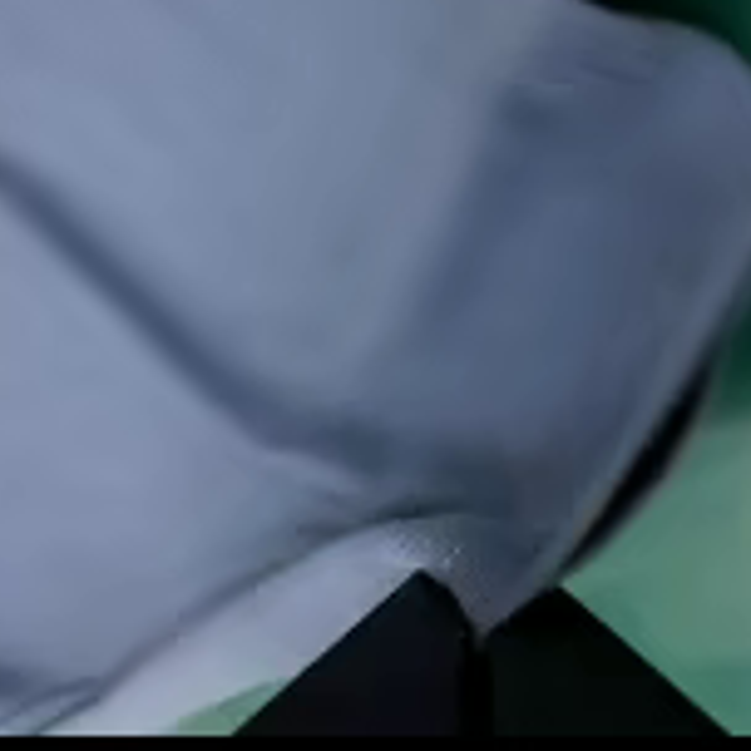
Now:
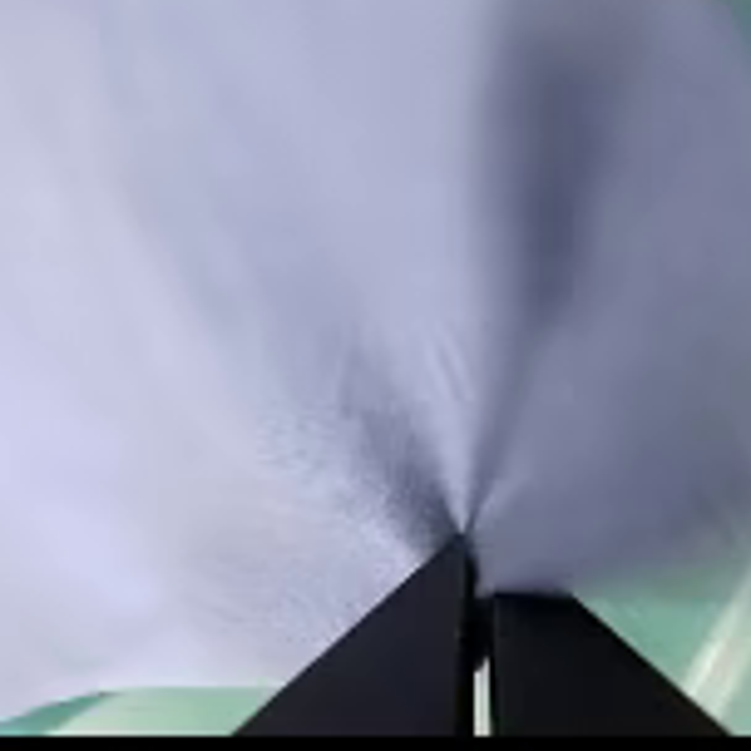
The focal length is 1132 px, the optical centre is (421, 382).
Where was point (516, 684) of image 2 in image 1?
on the gripper
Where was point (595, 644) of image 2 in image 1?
on the gripper
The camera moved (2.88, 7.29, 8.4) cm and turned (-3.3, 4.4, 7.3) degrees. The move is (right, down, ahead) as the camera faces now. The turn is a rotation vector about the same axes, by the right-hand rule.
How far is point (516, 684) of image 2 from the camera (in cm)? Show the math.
Match in image 1: it moves with the camera, so can't triangulate
Depth ~ 13.9 cm
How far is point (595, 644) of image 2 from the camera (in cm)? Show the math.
Match in image 1: it moves with the camera, so can't triangulate
Depth ~ 14.9 cm
